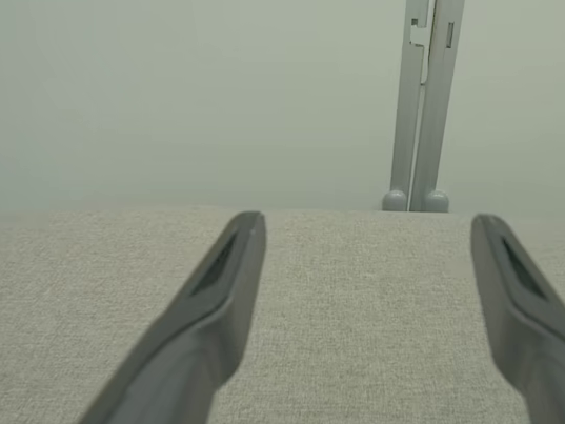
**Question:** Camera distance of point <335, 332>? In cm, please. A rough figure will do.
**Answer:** approximately 32 centimetres

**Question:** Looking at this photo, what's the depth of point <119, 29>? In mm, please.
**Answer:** approximately 723 millimetres

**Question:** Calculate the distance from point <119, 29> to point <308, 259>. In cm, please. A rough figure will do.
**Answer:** approximately 49 centimetres

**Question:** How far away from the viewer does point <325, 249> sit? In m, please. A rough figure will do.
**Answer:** approximately 0.41 metres

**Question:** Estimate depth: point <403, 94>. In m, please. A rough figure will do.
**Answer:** approximately 0.74 metres

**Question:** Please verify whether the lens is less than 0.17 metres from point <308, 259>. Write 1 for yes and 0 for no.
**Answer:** 0

